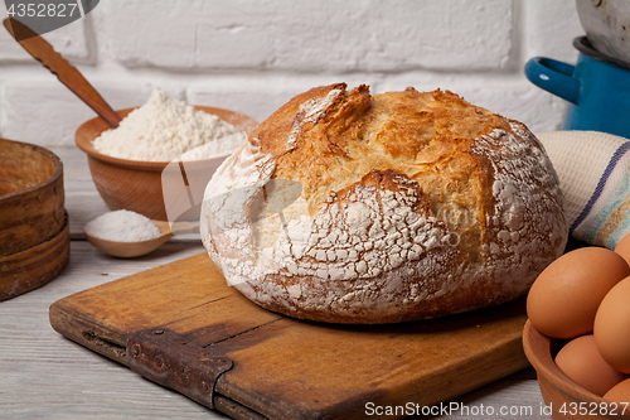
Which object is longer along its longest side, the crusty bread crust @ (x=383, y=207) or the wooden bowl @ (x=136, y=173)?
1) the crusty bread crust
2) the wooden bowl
1

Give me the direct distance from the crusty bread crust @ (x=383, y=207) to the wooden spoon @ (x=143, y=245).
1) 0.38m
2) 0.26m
2

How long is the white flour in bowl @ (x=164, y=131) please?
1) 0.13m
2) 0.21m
1

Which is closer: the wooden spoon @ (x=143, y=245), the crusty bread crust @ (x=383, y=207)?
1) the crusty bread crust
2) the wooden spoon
1

